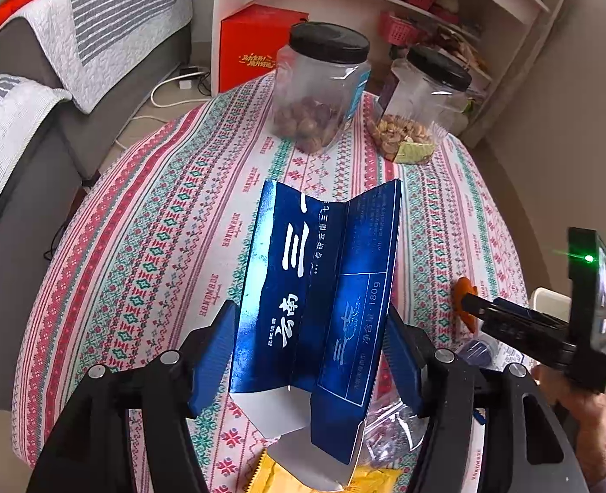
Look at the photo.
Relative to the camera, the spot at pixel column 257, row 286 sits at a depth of 11.8 cm.
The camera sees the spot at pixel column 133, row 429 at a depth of 15.5 cm.
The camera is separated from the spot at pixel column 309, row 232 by 13.1 cm.
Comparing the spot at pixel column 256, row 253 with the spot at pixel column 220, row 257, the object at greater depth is the spot at pixel column 220, row 257.
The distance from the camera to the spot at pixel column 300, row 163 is 33.9 cm.
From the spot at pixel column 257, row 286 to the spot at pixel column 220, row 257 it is 14.7 cm.
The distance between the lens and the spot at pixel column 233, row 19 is 58.9 cm.
